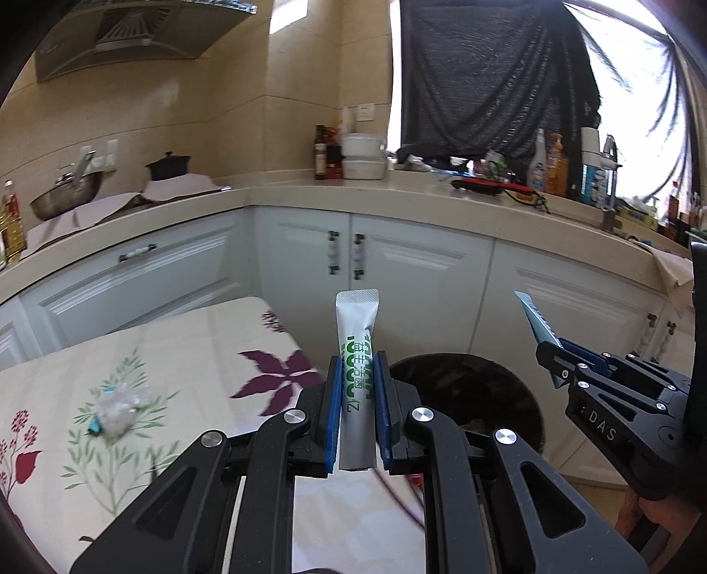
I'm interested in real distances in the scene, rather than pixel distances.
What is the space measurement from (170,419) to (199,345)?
14.0cm

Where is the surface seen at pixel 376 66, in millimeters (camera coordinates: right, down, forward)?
(86, -1061, 908)

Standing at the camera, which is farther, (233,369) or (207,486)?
(233,369)

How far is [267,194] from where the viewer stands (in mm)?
756

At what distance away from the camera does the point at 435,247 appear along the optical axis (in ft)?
1.832

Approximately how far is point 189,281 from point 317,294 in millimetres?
405

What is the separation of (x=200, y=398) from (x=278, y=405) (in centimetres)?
9.5

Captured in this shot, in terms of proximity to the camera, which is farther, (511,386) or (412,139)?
(412,139)

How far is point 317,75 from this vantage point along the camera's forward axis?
91.3 centimetres

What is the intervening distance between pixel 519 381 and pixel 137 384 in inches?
22.40

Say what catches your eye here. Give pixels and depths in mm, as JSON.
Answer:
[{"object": "green sachet", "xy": [355, 379], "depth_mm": 115}]

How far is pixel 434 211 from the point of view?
0.506 m

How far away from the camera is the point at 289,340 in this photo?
1.210ft

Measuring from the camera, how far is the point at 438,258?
1.860 feet

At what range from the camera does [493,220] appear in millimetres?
443

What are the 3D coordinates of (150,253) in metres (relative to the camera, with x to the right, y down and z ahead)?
(-0.567, -0.118, 0.576)

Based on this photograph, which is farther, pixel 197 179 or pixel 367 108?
pixel 367 108

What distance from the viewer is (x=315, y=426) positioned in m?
0.076
